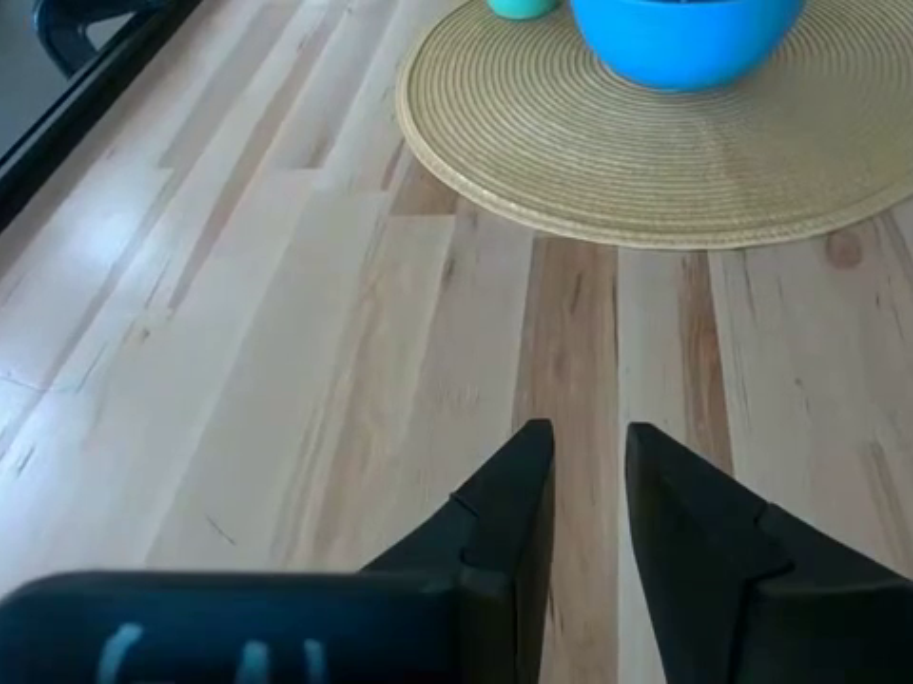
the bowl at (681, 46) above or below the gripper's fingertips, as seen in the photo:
Above
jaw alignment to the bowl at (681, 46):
Right 0.07 m, then up 0.10 m
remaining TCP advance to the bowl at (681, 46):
0.29 m
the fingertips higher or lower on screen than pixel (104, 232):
Lower
